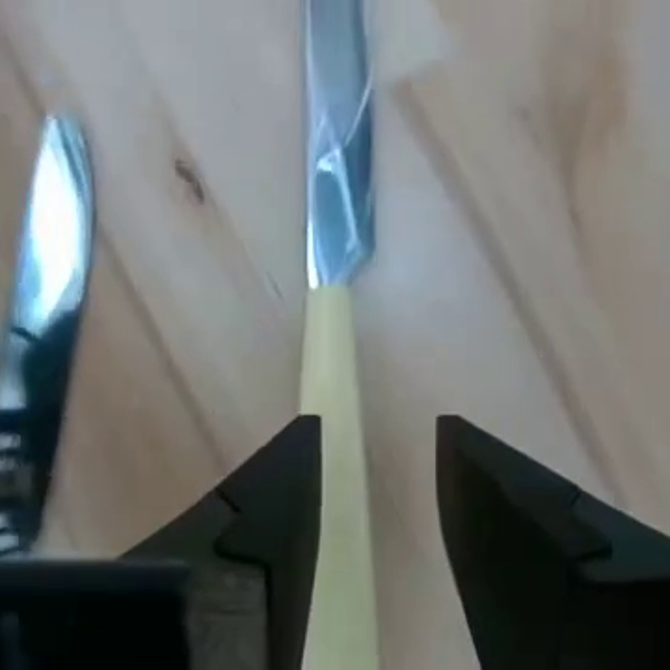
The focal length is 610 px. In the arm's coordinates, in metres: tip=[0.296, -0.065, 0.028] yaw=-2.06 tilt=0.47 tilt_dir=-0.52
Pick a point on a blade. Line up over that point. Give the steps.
Blade: at (32, 363)
Spot straight below the gripper: (371, 430)
Error right in the picture ≈ -0.080 m
Error up in the picture ≈ 0.015 m
Picture right, in the arm's axes = (cos(yaw), sin(yaw)) = (cos(-2.06), sin(-2.06)) = (-0.470, -0.883)
Picture up, in the arm's axes = (-sin(yaw), cos(yaw)) = (0.883, -0.470)
Move = error right * picture right + error up * picture up = -0.080 * (-0.470, -0.883) + 0.015 * (0.883, -0.470) = (0.051, 0.064) m
Target = tip + move = (0.296, -0.065) + (0.051, 0.064) = (0.347, -0.001) m
Length of the move = sqrt(0.051^2 + 0.064^2) = 0.082 m
Lined up already (within 0.02 m)? 0.082 >= 0.02, so no
